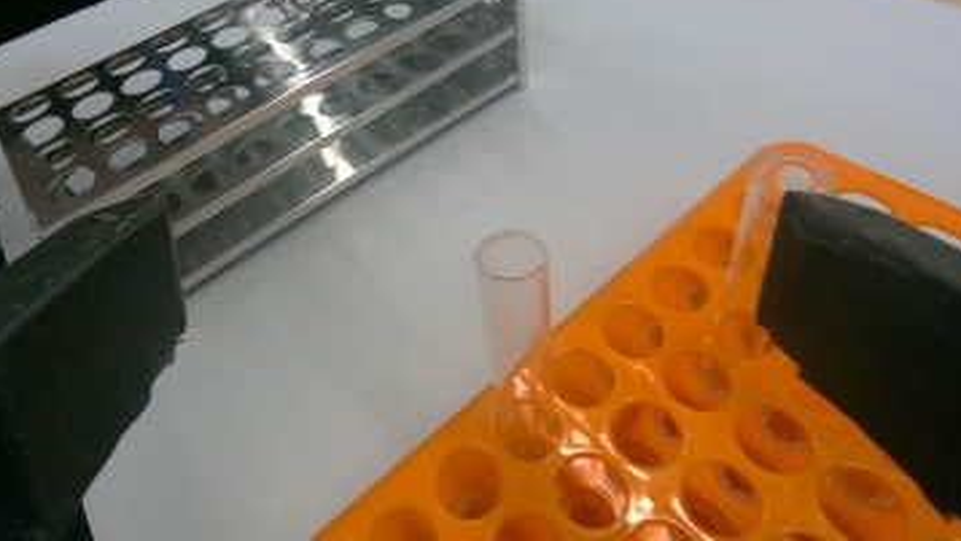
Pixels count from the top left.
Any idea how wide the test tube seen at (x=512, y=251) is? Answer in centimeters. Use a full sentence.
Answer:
In reality, the test tube seen at (x=512, y=251) is 1.4 cm wide.
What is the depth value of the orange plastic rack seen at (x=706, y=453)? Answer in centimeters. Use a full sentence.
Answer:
From the viewpoint of this photo, the orange plastic rack seen at (x=706, y=453) is 15.2 cm away.
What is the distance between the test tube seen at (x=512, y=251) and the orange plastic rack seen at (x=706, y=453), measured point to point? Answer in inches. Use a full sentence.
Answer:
distance from the test tube seen at (x=512, y=251) to the orange plastic rack seen at (x=706, y=453) is roughly 3.2 in
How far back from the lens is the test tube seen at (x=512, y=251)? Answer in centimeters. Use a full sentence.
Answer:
The test tube seen at (x=512, y=251) appears at a camera distance of 12.3 cm.
